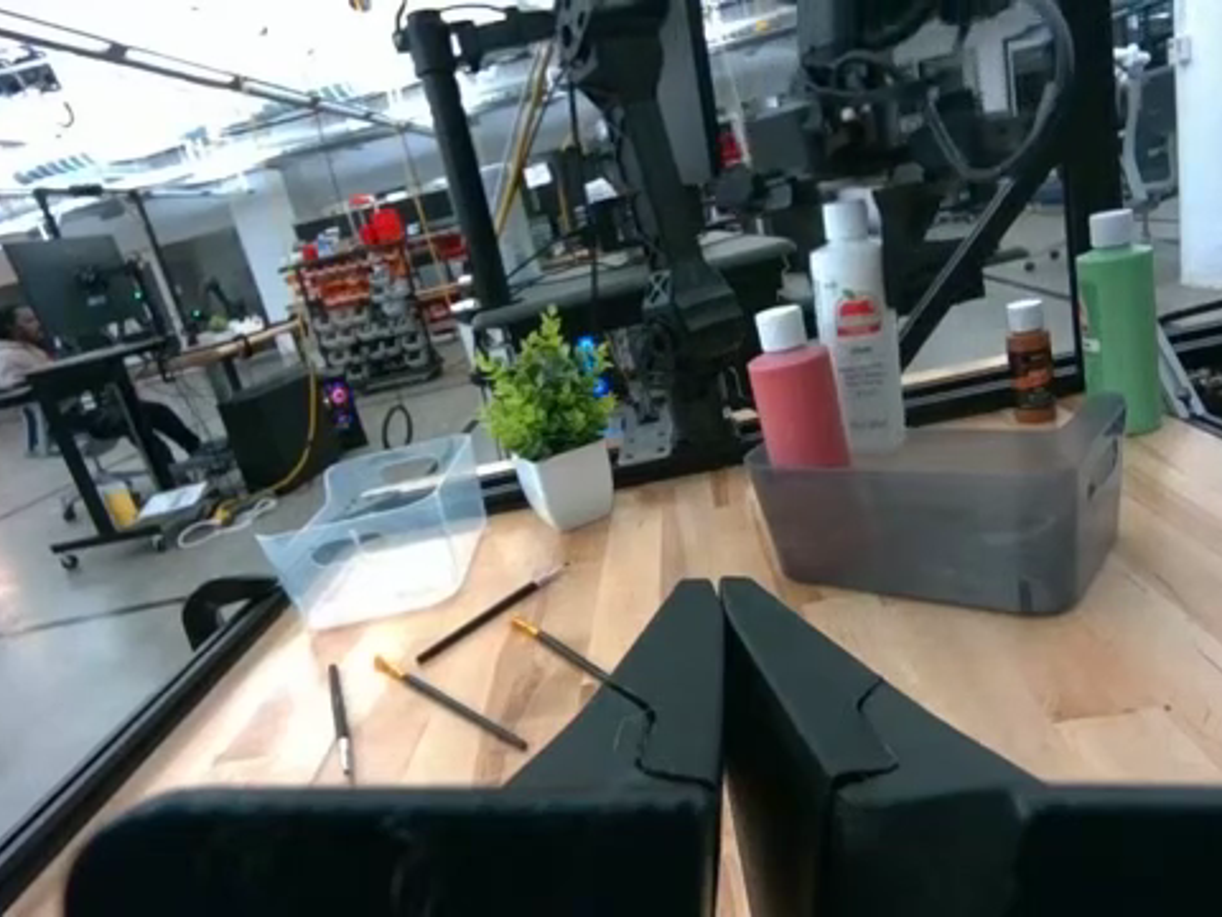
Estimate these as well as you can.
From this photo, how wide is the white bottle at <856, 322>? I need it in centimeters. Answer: 4.7 centimeters
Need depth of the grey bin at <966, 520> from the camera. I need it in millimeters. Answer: 439 millimeters
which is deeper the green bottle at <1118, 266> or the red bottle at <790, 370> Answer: the green bottle
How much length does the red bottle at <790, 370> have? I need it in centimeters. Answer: 9.9 centimeters
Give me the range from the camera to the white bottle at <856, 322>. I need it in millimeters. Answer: 522 millimeters
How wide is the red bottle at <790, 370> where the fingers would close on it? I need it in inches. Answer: 2.0 inches
